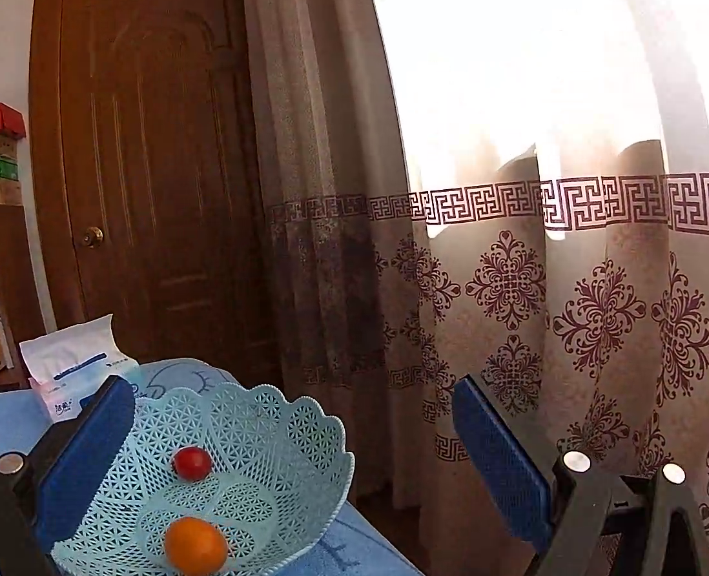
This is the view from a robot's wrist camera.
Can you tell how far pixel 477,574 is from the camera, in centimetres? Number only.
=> 67.5
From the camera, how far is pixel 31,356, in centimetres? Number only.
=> 32.3
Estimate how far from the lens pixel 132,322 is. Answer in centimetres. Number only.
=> 115.3
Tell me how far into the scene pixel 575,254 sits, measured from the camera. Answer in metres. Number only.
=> 0.342
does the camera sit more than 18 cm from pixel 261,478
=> yes
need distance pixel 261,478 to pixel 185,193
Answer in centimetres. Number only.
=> 109.4
